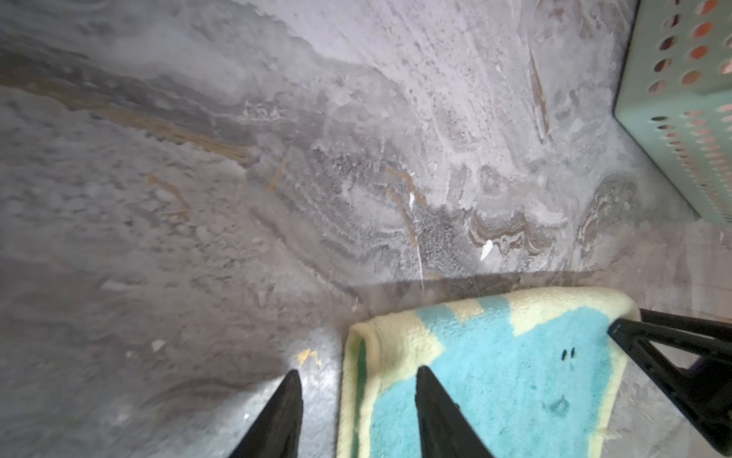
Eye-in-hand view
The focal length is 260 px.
Q: please estimate depth for point column 423, row 228
I need it in cm. No need to be exact.
A: 13
Q: Need depth of point column 448, row 277 from the camera. I need it in cm. No need to be exact.
A: 14
Q: Figure out whether point column 510, row 220 or point column 441, row 323 is nearer the camera.
A: point column 441, row 323
Q: In this picture, how far from the camera is point column 300, row 384 in cm? No need to be exact.
A: 10
